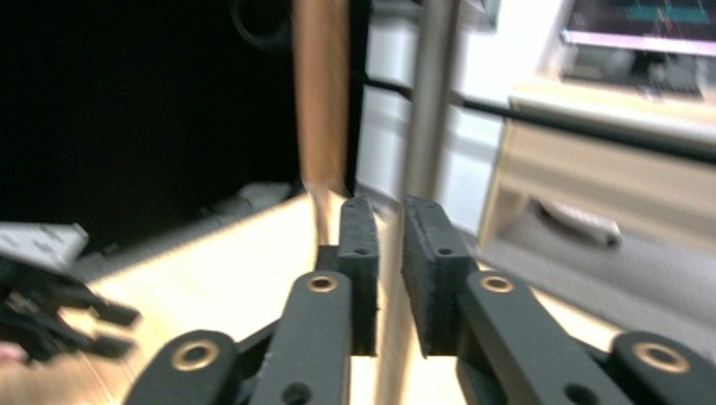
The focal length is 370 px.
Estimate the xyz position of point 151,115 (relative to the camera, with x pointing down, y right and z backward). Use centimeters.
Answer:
(-31.6, -73.8, -130.9)

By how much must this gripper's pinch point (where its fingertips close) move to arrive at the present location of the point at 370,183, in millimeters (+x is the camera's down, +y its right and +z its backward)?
(-117, 67, -1847)

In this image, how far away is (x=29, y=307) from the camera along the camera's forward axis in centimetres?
30.9

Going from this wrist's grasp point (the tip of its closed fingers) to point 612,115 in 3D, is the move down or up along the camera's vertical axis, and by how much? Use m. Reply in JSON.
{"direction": "up", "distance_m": 0.276}

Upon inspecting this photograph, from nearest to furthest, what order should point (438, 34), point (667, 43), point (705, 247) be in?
point (438, 34) → point (705, 247) → point (667, 43)

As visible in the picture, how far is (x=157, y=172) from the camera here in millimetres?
1415

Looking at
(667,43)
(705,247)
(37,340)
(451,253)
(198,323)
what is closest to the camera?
(451,253)

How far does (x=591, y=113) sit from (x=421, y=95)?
1.263 meters

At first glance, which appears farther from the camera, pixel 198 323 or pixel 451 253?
pixel 198 323

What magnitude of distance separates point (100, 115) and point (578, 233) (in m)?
2.051

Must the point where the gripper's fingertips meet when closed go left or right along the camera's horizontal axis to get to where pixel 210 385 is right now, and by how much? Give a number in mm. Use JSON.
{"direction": "left", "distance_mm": 28}

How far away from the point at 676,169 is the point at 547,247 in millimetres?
646

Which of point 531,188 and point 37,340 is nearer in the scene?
point 37,340

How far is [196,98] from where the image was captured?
1.410 meters

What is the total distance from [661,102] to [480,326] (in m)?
1.425

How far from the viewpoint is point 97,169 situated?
1.250 metres

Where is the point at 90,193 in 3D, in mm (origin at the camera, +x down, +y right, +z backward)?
(-36, -923, -1261)

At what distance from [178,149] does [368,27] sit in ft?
3.032

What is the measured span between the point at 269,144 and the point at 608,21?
1.487 m

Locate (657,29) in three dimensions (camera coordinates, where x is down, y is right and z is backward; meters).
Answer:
(-0.620, 1.072, -1.295)

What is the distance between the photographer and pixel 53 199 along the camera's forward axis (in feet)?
3.902

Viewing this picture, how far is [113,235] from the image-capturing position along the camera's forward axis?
138.0cm

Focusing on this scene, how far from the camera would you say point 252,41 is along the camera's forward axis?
1.450m

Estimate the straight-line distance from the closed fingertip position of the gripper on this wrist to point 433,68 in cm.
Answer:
6.0

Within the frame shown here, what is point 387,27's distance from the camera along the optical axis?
159.5 centimetres

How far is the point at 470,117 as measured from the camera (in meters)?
1.474

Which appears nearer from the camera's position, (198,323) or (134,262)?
(198,323)
